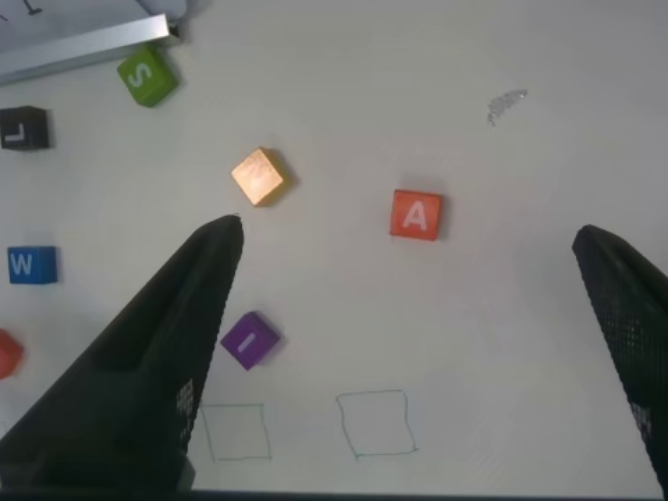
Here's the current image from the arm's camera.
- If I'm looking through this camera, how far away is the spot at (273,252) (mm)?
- ~330 millimeters
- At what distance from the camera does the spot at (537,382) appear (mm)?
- ~288 millimeters
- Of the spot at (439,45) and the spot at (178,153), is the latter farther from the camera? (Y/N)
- Y
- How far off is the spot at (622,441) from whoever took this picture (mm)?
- ~276 millimeters
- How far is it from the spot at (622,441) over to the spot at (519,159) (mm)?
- ~196 millimeters
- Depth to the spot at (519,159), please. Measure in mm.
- ~281 millimeters
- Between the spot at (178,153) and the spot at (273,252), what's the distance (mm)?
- ~103 millimeters
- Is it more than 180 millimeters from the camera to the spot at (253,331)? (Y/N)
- Y
